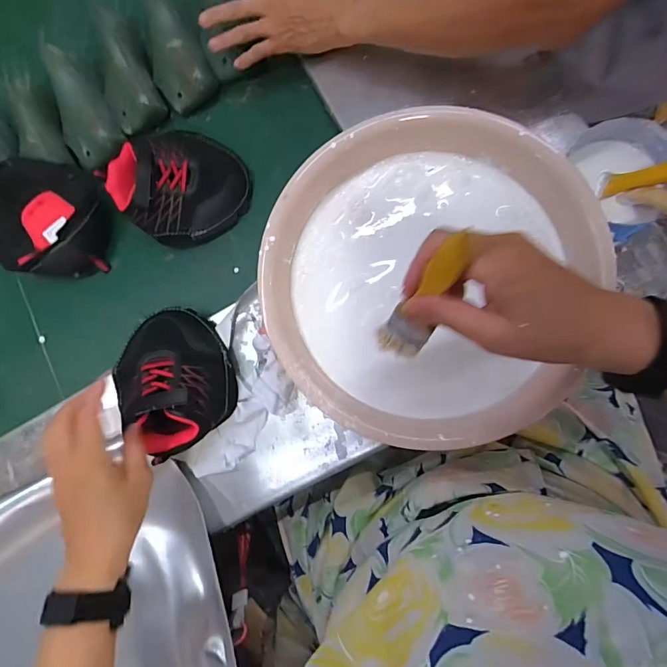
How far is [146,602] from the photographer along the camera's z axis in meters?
0.507

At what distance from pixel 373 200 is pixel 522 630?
37.1cm

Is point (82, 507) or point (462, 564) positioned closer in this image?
point (462, 564)

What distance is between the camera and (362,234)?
0.446m

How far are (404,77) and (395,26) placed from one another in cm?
6.1

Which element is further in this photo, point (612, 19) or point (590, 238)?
point (612, 19)

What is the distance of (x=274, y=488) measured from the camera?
0.509 metres

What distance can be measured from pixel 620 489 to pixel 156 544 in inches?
20.63

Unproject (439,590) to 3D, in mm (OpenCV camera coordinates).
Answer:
(59, 144, 242)

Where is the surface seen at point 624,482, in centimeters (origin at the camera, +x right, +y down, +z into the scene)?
(30.5, 15.7, 45.3)

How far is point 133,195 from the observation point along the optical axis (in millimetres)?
547

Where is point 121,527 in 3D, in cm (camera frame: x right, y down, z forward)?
(-18.0, 16.5, 36.6)

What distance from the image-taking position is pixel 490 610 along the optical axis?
0.745ft

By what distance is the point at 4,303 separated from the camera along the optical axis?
2.103 ft

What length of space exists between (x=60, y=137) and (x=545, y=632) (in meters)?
0.770

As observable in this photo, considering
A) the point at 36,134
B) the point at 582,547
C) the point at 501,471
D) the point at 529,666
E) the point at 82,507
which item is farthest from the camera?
the point at 36,134

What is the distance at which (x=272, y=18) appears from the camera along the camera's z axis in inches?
20.19

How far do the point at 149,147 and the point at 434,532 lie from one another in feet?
1.808

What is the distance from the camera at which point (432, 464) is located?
0.496 m

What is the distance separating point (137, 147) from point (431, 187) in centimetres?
37.6

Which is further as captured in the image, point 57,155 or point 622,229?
point 57,155

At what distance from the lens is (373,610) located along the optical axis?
25.3cm

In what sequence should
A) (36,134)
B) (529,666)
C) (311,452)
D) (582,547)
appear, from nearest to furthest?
1. (529,666)
2. (582,547)
3. (311,452)
4. (36,134)
